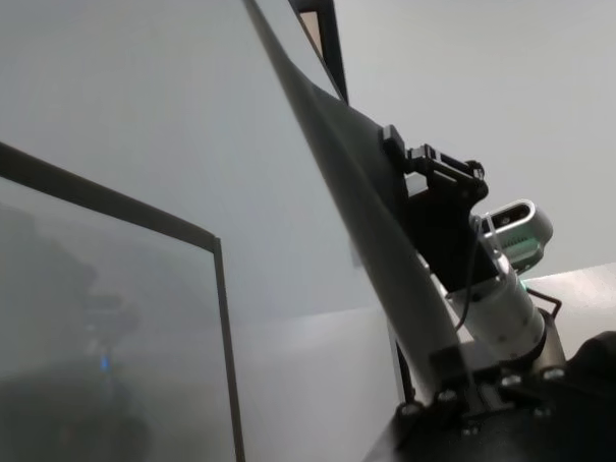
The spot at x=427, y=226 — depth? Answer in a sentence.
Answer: Looking through the camera, the spot at x=427, y=226 is about 531 millimetres away.
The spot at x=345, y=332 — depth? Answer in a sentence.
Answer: Looking through the camera, the spot at x=345, y=332 is about 851 millimetres away.
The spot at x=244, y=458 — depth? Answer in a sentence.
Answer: Looking through the camera, the spot at x=244, y=458 is about 433 millimetres away.
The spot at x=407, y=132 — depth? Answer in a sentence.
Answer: Looking through the camera, the spot at x=407, y=132 is about 1620 millimetres away.
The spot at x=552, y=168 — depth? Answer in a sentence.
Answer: Looking through the camera, the spot at x=552, y=168 is about 1473 millimetres away.
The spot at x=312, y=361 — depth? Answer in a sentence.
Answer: Looking through the camera, the spot at x=312, y=361 is about 647 millimetres away.
